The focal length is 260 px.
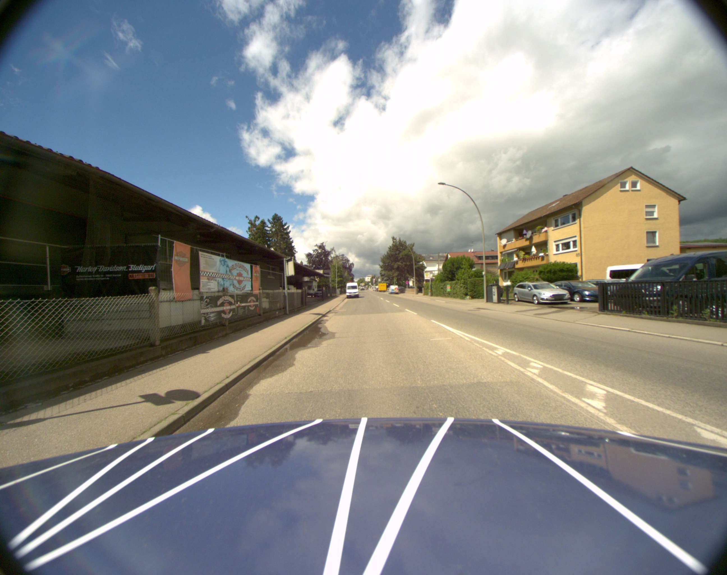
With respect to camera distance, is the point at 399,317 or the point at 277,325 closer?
the point at 277,325

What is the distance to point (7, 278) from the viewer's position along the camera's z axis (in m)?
7.22

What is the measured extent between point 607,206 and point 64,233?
38.3 m

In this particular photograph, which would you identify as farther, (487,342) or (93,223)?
(93,223)

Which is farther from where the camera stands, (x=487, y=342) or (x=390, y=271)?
(x=390, y=271)

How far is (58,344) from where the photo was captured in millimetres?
6881

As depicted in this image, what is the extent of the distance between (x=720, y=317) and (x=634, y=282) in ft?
14.6

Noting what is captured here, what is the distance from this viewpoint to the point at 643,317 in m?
9.43

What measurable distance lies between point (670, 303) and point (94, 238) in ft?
67.2

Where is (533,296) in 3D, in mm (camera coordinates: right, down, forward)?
(11379, 425, 17265)

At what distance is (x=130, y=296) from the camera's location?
22.1 ft

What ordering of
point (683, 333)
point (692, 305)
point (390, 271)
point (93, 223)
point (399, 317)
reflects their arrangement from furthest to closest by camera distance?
point (390, 271)
point (399, 317)
point (93, 223)
point (692, 305)
point (683, 333)

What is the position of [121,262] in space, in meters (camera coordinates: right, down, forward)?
(-6.46, -0.74, 6.78)

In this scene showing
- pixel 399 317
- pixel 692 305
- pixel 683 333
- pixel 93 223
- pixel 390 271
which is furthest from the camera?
pixel 390 271

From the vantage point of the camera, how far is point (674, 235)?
83.2 ft

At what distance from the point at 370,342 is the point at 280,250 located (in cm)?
6277

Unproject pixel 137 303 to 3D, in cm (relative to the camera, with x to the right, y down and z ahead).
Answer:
(-607, 34, 679)

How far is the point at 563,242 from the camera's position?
27855 mm

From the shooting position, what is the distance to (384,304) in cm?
2391

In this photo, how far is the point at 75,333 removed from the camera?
684 cm

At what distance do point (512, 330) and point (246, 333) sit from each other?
967 centimetres

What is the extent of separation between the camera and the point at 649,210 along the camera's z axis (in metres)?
25.4

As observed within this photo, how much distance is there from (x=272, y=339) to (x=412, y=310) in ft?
36.3
